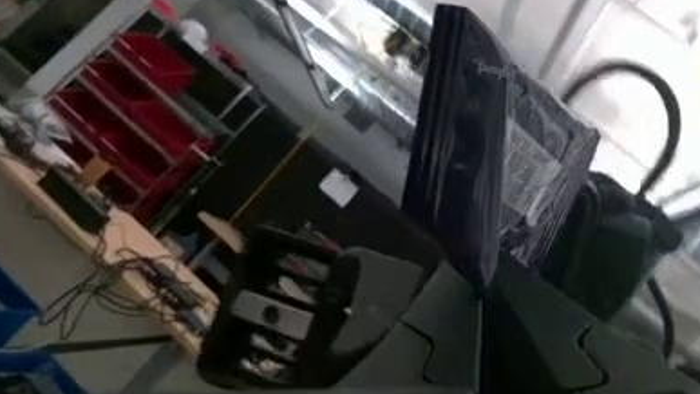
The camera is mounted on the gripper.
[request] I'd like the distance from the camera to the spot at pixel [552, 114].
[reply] Maybe 3.8 inches.
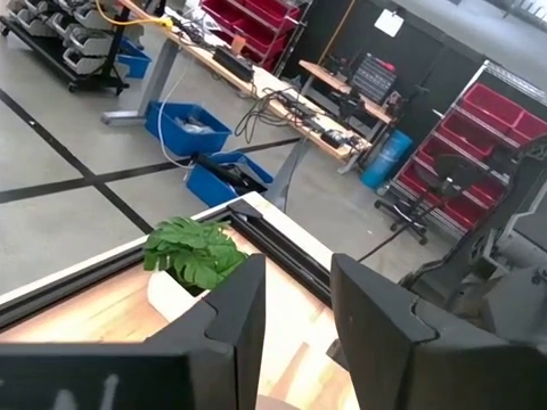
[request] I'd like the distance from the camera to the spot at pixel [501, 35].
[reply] Maybe 159.6 inches.
